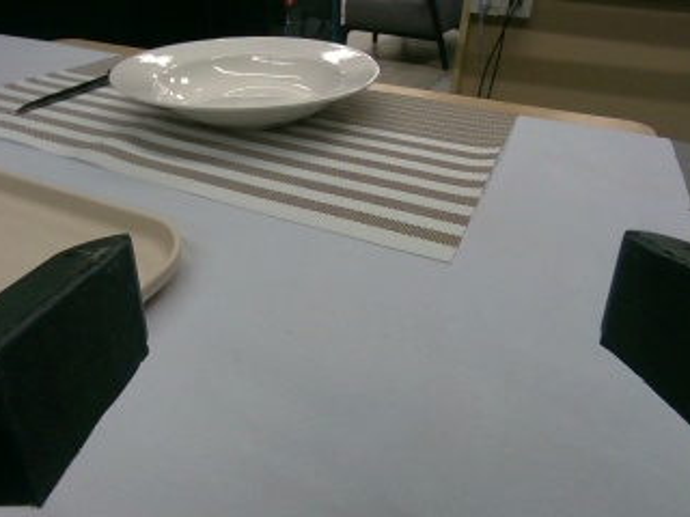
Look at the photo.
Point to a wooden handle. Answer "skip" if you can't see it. skip
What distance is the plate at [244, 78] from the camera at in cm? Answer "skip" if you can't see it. The range from the camera to the plate at [244, 78] is 43.7 cm.
